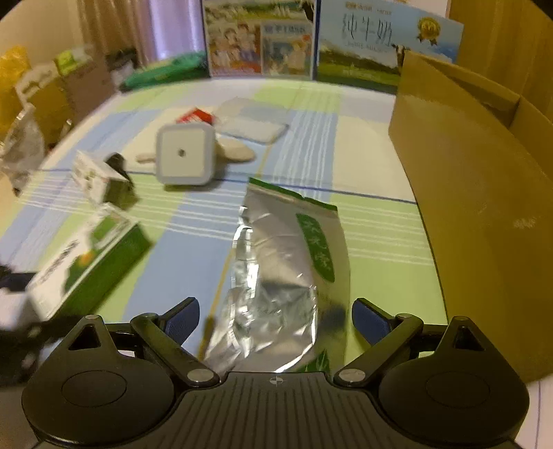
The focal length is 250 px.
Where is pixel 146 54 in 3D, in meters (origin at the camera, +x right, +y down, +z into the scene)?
(-0.757, -1.088, 1.105)

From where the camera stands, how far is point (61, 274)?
15.2cm

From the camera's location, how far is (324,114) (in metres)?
0.35

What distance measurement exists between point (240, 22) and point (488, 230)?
1.647 ft

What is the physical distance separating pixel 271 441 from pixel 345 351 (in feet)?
0.43

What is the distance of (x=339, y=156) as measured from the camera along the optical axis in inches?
11.19

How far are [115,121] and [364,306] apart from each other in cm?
48.1

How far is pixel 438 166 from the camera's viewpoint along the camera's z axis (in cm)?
18.7

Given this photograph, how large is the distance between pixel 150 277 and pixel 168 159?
0.404 feet

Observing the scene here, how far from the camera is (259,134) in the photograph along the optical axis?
0.31 metres

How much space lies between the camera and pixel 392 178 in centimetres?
26.3

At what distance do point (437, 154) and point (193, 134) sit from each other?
0.23 meters

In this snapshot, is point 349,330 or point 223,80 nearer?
point 349,330

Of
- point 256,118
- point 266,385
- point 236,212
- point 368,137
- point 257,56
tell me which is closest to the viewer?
point 266,385

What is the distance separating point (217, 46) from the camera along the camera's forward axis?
400 millimetres

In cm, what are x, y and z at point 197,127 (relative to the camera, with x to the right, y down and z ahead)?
(-7.7, -11.1, 23.4)

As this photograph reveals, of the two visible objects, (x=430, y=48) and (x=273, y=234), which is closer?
(x=273, y=234)

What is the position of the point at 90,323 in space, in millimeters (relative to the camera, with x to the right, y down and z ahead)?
(-64, 30, 70)

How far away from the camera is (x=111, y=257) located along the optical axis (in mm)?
173

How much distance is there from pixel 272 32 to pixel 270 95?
14.2 centimetres

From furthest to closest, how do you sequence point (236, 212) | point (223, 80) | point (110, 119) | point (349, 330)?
point (223, 80)
point (110, 119)
point (236, 212)
point (349, 330)

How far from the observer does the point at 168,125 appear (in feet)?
0.76

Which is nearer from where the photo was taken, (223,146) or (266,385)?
(266,385)
